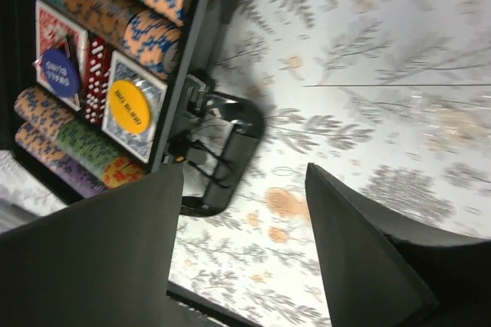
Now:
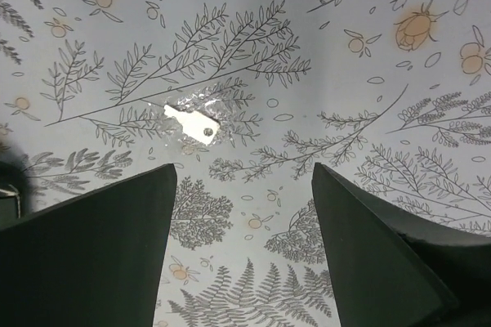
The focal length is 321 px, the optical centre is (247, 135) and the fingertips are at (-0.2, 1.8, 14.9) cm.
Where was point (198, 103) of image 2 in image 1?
[469, 105]
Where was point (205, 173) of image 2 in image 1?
[440, 173]
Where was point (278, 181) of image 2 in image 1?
out of view
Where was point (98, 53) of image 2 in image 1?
[390, 34]
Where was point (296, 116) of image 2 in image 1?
out of view
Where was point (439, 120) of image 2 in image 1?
out of view
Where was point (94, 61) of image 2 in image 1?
[381, 41]
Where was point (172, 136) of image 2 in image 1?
[425, 128]
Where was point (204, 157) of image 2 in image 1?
[449, 157]
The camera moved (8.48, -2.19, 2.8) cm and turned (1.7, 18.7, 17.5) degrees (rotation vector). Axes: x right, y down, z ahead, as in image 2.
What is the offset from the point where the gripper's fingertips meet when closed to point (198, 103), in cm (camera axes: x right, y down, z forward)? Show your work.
Match in image 1: (469, 105)
Lens distortion: small
With the camera's turn undone = (469, 105) rotated by (-1.7, -18.7, -17.5) degrees = (325, 77)
Parallax in x = 325 - 198 = 127 px
Pixels from centre = 325 - 247 = 78 px
Depth = (focal length × move right - pixels from centre × move ahead) / parallax = (321 × 8.48 - 78 × 2.8) / 127 = (2722.08 - 218.4) / 127 = 2503.68 / 127 = 19.7 cm
Right of the camera = (x - centre x) × depth / focal length = (198 - 247) × 19.7 / 321 = -3.0 cm
Down from the camera = (y - centre y) × depth / focal length = (103 - 135) × 19.7 / 321 = -2.0 cm
Offset = (right, down, depth) - fingertips = (-3.0, -2.0, 19.7) - (-0.2, 1.8, 14.9) = (-2.8, -3.8, 4.8) cm
Is that point where the fingertips would close? no
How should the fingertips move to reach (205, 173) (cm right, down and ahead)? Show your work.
Match in image 1: (440, 173)
Lens distortion: small
With the camera's turn undone = (440, 173) rotated by (-1.7, -18.7, -17.5) degrees = (322, 139)
Parallax in x = 322 - 205 = 117 px
Pixels from centre = 322 - 247 = 75 px
Depth = (focal length × move right - pixels from centre × move ahead) / parallax = (321 × 8.48 - 75 × 2.8) / 117 = (2722.08 - 210) / 117 = 2512.08 / 117 = 21.5 cm
Right of the camera = (x - centre x) × depth / focal length = (205 - 247) × 21.5 / 321 = -2.8 cm
Down from the camera = (y - centre y) × depth / focal length = (173 - 135) × 21.5 / 321 = 2.5 cm
Offset = (right, down, depth) - fingertips = (-2.8, 2.5, 21.5) - (-0.2, 1.8, 14.9) = (-2.6, 0.7, 6.6) cm
Is that point where the fingertips would close? no
